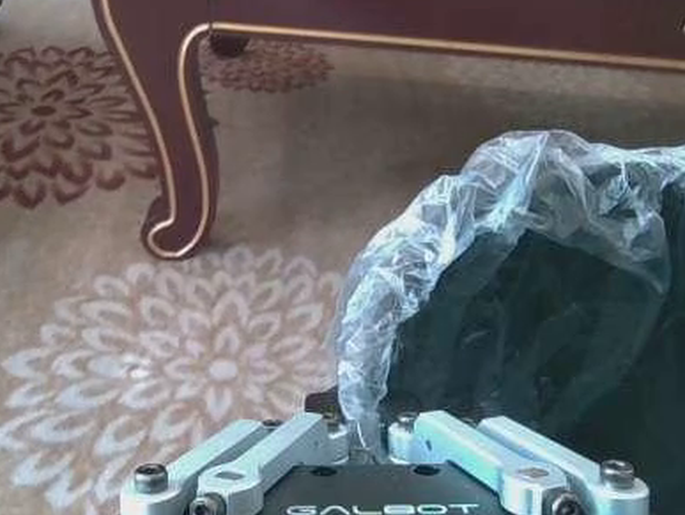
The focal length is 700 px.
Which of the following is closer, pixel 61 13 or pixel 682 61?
pixel 682 61

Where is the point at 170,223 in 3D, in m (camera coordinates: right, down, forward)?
(-0.217, -0.043, 0.880)

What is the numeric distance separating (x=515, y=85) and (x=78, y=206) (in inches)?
37.56

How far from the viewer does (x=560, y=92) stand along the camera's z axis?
1.496m

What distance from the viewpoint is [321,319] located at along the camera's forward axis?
847 mm

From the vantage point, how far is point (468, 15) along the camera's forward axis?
2.383ft

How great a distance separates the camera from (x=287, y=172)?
1.116 meters

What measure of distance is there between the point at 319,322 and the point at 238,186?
12.57 inches

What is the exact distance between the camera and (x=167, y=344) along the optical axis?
2.590 feet

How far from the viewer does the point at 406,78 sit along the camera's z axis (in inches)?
57.58

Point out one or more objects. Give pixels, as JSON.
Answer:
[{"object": "black trash bin", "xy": [673, 379]}]

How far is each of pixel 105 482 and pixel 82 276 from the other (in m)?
0.307

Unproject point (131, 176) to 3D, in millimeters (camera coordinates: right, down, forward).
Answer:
(-321, -124, 1057)

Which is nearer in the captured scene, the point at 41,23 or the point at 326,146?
the point at 326,146

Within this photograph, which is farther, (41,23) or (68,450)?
(41,23)

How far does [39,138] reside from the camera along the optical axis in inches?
43.82

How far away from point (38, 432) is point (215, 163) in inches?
14.23

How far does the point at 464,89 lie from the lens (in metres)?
1.452
